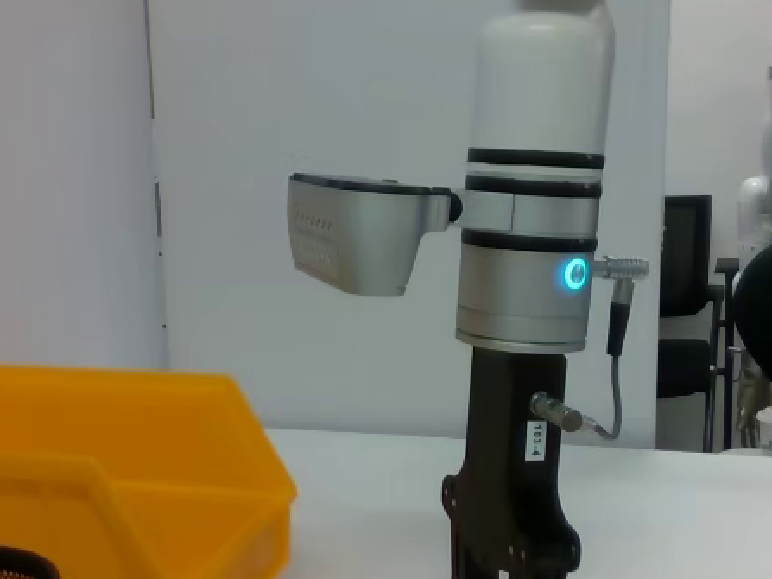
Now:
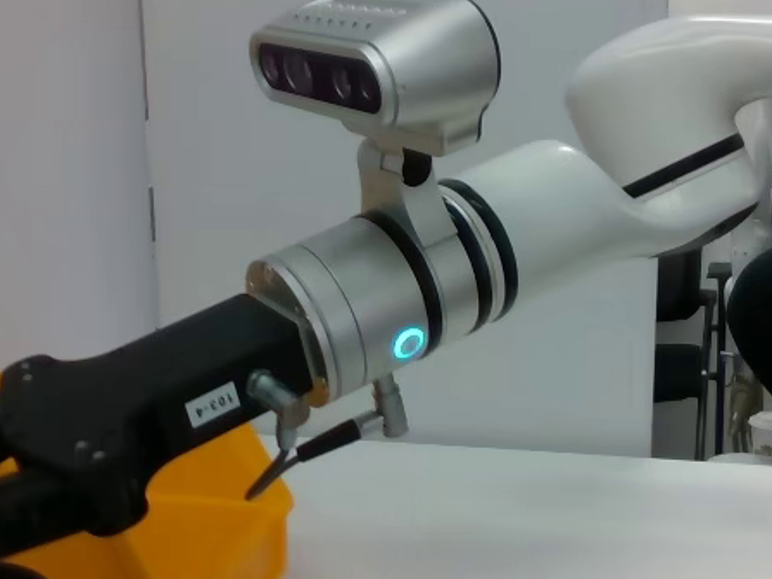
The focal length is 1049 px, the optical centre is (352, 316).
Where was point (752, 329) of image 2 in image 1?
[756, 323]
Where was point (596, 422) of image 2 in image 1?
[599, 414]
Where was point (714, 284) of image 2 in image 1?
[721, 279]
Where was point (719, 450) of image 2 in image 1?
[727, 445]
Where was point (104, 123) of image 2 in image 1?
[109, 119]
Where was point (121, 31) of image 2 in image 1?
[126, 28]
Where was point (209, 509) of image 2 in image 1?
[213, 498]
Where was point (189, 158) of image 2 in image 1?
[194, 153]
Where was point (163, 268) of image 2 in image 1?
[168, 263]
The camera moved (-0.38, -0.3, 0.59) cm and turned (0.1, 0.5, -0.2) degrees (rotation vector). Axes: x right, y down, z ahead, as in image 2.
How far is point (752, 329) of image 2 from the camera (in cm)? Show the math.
Same point in image 1: (756, 323)
Lens distortion: small
Corrected for the turn = (756, 323) rotated by (-0.1, -0.5, 0.2) degrees = (745, 326)
Parallax in x = 745 − 752 = -7 px, too small to triangulate
Estimated depth ≈ 116.6 cm
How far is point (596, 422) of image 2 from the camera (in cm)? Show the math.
Same point in image 1: (599, 414)
Lens distortion: small
Corrected for the turn = (599, 414) rotated by (-0.1, -0.5, 0.2) degrees = (589, 416)
Parallax in x = 589 − 596 = -7 px, too small to triangulate
Estimated depth ≈ 80.4 cm
